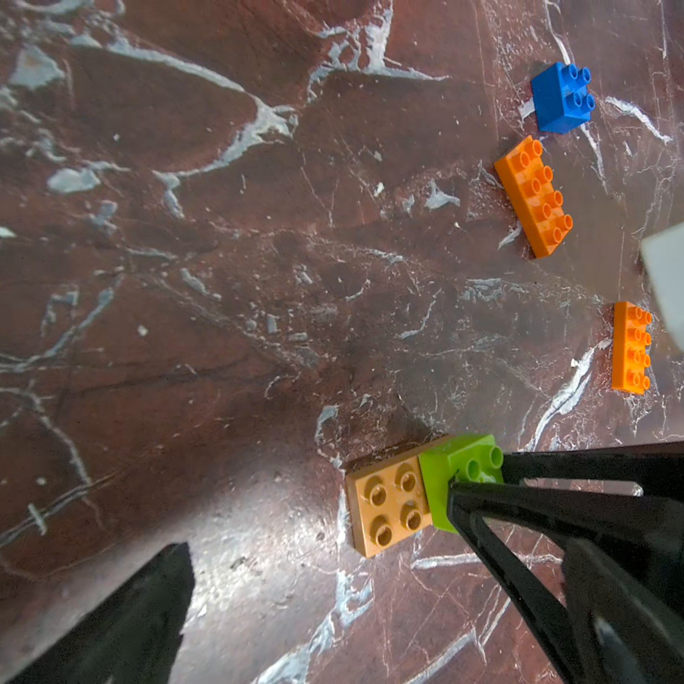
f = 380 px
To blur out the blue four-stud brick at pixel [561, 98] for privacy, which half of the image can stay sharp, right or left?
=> left
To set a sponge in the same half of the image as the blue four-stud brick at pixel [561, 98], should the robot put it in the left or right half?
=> right
